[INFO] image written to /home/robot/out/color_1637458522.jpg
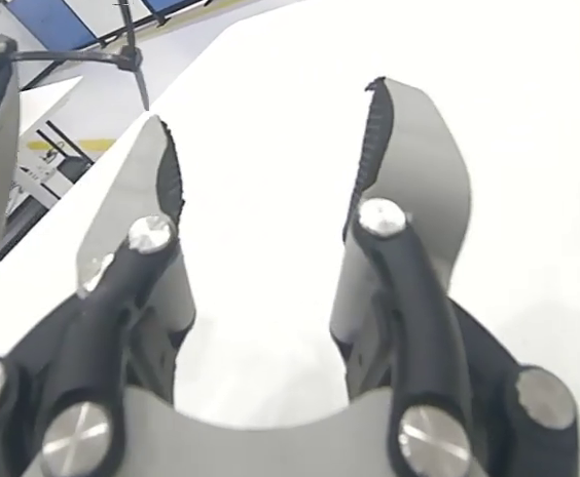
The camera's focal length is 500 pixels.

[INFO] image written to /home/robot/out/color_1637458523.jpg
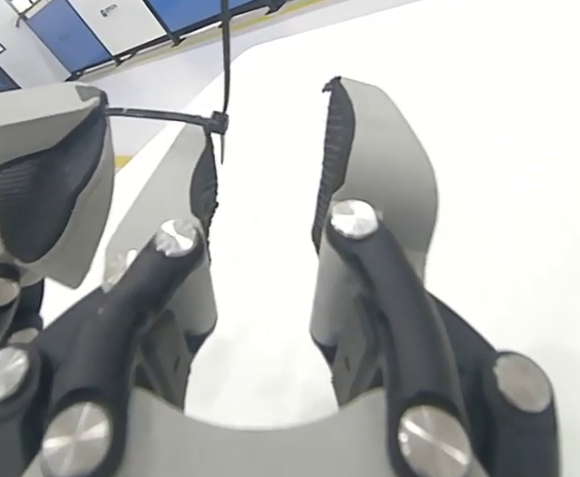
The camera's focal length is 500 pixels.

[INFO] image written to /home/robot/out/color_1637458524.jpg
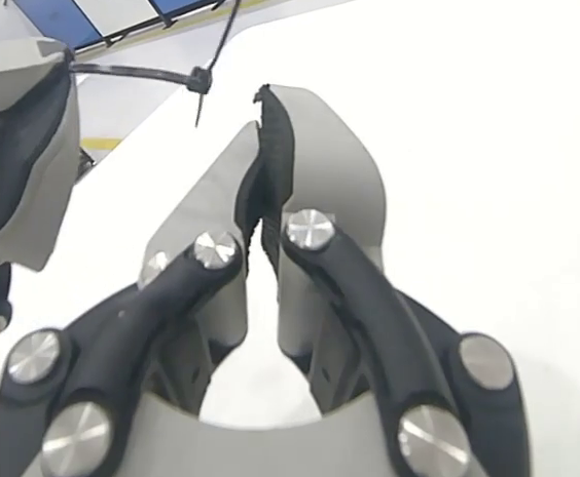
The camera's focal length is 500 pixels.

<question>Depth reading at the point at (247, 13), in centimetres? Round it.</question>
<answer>266 cm</answer>
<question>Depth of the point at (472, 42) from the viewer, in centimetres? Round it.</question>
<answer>34 cm</answer>
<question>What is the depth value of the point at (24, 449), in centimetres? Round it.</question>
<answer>7 cm</answer>
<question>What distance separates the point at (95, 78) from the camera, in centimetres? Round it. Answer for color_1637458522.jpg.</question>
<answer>351 cm</answer>
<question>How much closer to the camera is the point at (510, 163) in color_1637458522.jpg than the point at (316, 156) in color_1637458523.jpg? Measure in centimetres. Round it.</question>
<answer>14 cm</answer>
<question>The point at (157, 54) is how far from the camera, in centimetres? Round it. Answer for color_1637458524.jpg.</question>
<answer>312 cm</answer>
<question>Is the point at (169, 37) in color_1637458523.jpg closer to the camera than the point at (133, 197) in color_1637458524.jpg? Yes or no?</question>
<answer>no</answer>
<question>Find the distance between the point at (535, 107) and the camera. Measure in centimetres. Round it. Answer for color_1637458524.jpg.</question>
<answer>27 cm</answer>
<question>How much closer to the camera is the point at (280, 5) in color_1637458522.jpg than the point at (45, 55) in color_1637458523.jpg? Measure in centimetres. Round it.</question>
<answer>247 cm</answer>
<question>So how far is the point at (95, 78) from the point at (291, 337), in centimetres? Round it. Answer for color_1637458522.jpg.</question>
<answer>386 cm</answer>
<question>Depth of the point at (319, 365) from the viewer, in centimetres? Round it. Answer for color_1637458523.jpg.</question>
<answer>26 cm</answer>
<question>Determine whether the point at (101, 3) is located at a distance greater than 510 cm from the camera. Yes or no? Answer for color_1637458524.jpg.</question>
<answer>no</answer>
